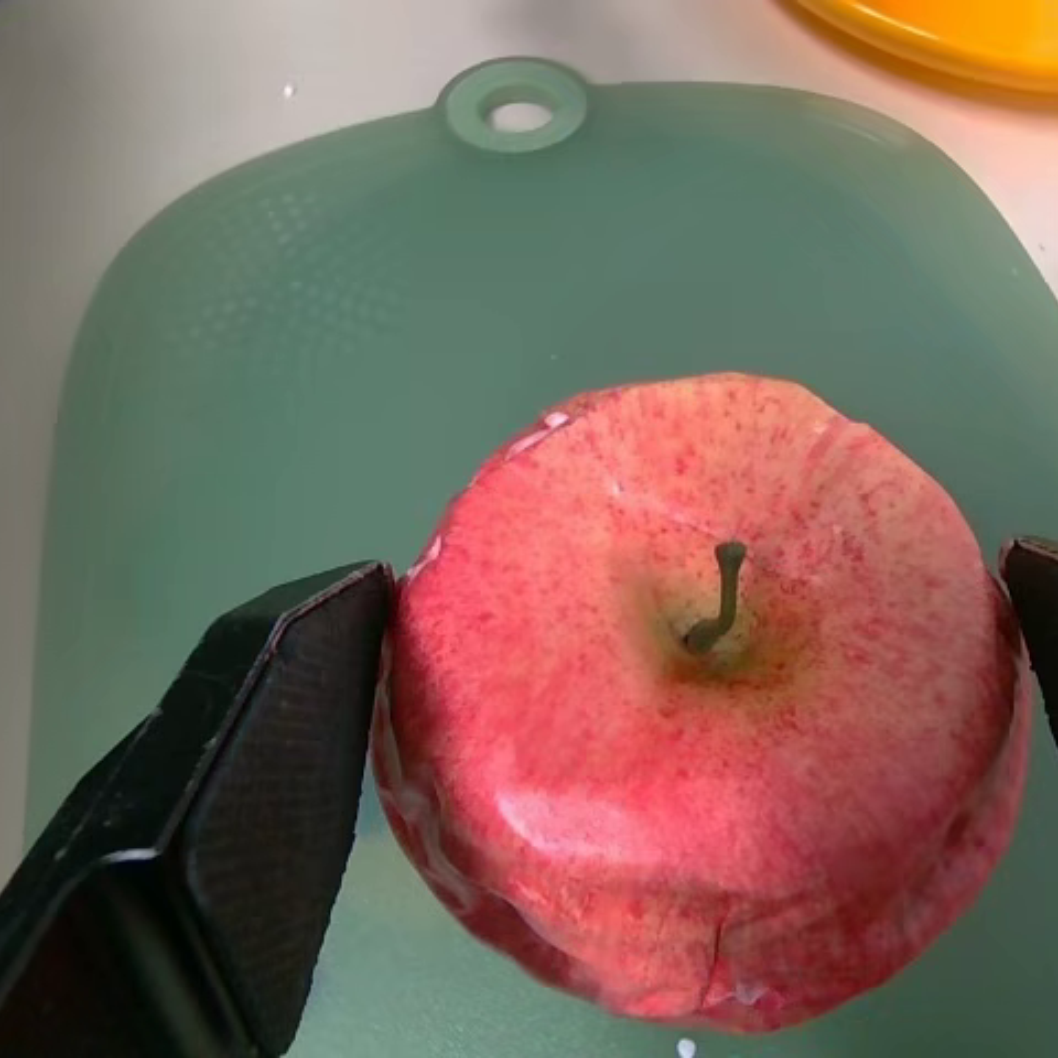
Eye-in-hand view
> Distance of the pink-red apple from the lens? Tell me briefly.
Looking through the camera, the pink-red apple is about 75 millimetres away.
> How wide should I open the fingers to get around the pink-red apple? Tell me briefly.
To fit around the pink-red apple, the fingers should spread 64 millimetres.
